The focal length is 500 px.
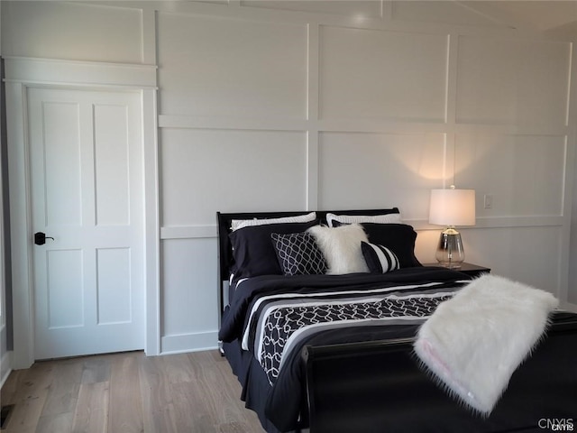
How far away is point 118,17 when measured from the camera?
3.46 meters

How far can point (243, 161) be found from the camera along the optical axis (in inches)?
150

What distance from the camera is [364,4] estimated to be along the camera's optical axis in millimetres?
3982

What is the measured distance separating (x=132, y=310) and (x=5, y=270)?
2.94ft

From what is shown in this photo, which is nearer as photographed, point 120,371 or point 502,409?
point 502,409

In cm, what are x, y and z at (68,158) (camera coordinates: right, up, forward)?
(-155, 41, 354)

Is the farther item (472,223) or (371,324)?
(472,223)

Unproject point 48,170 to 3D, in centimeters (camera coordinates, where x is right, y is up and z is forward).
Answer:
(-167, 32, 351)

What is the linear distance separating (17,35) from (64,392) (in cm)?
231

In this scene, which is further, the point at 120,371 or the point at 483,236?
the point at 483,236

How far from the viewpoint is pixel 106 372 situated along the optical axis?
11.2 ft

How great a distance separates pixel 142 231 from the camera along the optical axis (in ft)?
12.2

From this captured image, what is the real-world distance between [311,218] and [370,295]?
3.99ft

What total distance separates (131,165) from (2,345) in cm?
146

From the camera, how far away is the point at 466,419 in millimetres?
1955

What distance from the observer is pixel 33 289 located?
3506 millimetres

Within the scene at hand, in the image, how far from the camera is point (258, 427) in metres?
2.64

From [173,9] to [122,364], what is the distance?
2517 millimetres

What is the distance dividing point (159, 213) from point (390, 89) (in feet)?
6.85

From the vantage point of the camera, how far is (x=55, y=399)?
2.98 meters

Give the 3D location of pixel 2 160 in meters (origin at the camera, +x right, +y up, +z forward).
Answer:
(-1.90, 0.37, 3.34)

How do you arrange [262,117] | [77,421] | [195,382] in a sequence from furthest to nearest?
[262,117] > [195,382] > [77,421]

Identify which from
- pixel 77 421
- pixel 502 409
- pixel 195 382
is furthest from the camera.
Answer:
pixel 195 382
